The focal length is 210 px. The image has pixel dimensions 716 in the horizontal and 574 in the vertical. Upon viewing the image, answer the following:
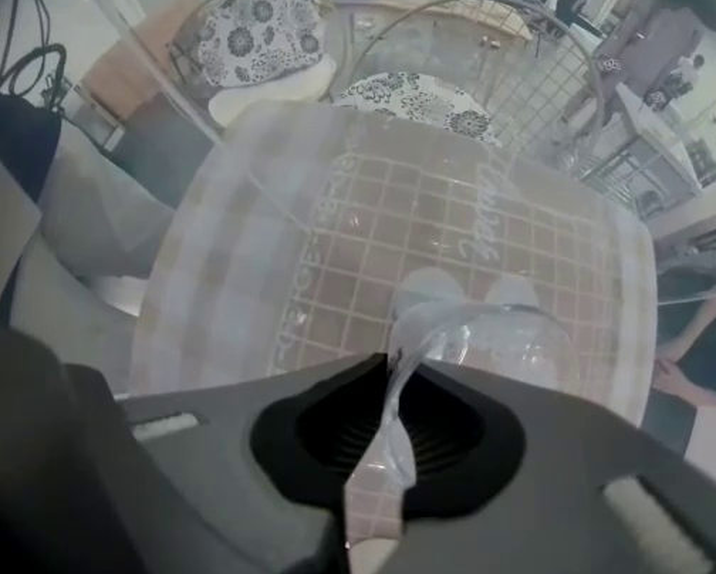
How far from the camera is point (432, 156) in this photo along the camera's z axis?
18.1cm

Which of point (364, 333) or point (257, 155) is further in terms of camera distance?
point (257, 155)

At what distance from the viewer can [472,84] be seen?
1.101 ft

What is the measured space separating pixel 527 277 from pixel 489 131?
1.378 ft

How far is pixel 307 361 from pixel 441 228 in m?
0.159

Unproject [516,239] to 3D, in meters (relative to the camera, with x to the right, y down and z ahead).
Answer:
(0.147, -0.041, 0.163)

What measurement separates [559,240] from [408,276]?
0.164m

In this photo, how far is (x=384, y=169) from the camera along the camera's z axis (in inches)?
7.26

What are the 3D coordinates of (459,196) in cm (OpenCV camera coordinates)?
(9.4, -8.3, 17.3)

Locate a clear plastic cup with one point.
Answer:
(514, 336)

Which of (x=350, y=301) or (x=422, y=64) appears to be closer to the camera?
(x=350, y=301)

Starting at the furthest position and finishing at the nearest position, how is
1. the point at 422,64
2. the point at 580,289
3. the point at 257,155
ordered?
1. the point at 422,64
2. the point at 257,155
3. the point at 580,289

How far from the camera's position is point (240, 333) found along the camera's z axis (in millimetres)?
184

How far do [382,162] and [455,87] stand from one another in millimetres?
457

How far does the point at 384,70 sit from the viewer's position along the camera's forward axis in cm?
37.3

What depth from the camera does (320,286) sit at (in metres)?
0.180

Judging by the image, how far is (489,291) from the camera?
6.40 inches

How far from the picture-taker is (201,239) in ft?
0.649
